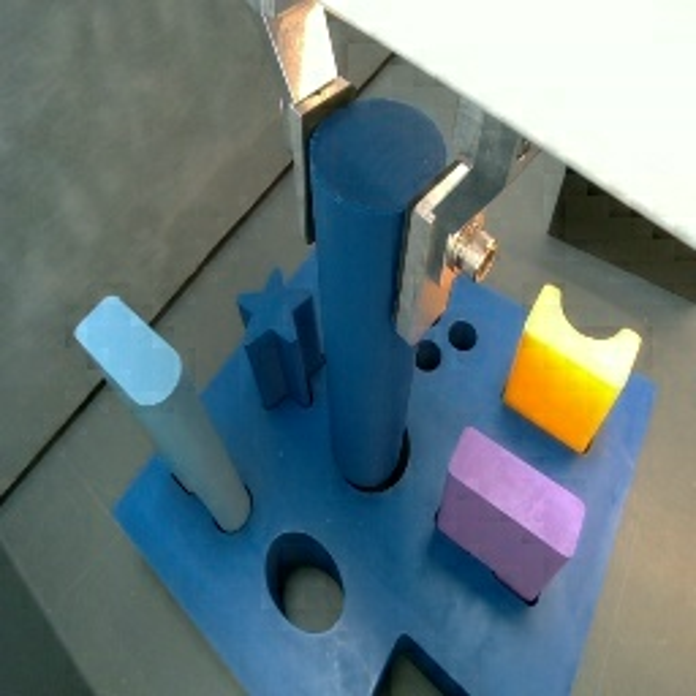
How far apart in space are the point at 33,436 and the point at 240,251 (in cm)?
20.0

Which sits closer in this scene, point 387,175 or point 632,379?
point 387,175

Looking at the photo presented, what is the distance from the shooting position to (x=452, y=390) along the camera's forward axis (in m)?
0.26

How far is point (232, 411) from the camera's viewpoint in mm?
265

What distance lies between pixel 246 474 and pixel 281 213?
0.24 meters

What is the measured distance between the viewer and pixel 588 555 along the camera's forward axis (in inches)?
8.21

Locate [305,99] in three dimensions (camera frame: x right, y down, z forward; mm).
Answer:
(-11, -62, 139)

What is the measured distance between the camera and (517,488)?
6.94 inches

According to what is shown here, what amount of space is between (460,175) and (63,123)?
0.35m

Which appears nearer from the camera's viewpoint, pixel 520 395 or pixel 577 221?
pixel 520 395

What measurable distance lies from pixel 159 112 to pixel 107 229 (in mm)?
93

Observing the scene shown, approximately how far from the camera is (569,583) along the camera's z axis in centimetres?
20.4

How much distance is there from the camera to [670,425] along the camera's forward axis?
0.29m

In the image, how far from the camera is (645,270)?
1.126 feet

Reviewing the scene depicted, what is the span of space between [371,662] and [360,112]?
0.582ft

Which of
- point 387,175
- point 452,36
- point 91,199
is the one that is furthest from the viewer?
point 91,199

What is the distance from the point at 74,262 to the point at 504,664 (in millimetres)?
356

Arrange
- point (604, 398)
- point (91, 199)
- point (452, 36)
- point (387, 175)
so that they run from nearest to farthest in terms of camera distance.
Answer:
point (452, 36) < point (387, 175) < point (604, 398) < point (91, 199)

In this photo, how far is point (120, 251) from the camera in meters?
0.35

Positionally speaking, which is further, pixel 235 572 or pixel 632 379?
pixel 632 379

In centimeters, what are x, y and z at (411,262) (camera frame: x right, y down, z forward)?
(2.1, -1.9, 12.2)

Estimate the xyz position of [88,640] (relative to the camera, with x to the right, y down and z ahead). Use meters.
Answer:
(-0.154, 0.133, 0.259)

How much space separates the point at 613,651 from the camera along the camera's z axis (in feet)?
0.76
